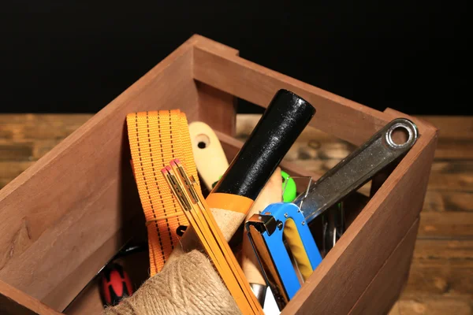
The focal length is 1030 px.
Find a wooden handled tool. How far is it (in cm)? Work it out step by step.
Position in the image: (254, 165)
Edges: (170, 260), (301, 98)
Size in the image = sqrt((301 - 170)**2 + (260 - 98)**2) = 208 px
Real size ~ 21.1 cm
Distance = focal length * real size / size in the image = 1030 * 21.1 / 208 = 104.5 cm
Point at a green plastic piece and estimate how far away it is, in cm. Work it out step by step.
Position in the image: (288, 187)
Edges: (284, 172), (291, 201)
Size in the image = sqrt((291 - 284)**2 + (201 - 172)**2) = 30 px
Real size ~ 3.3 cm
Distance = focal length * real size / size in the image = 1030 * 3.3 / 30 = 113.3 cm
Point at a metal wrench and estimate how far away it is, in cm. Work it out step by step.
Position in the image: (356, 168)
Edges: (301, 211), (415, 124)
Size in the image = sqrt((415 - 301)**2 + (211 - 124)**2) = 143 px
Real size ~ 14.5 cm
Distance = focal length * real size / size in the image = 1030 * 14.5 / 143 = 104.4 cm
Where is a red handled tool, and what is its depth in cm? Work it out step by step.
Position in the image: (114, 284)
Edges: (114, 305), (115, 263)
Size in the image = sqrt((115 - 114)**2 + (305 - 263)**2) = 42 px
Real size ~ 4.7 cm
Distance = focal length * real size / size in the image = 1030 * 4.7 / 42 = 115.3 cm
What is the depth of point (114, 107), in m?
1.087
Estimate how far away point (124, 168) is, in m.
1.147
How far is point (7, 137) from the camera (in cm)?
139.8
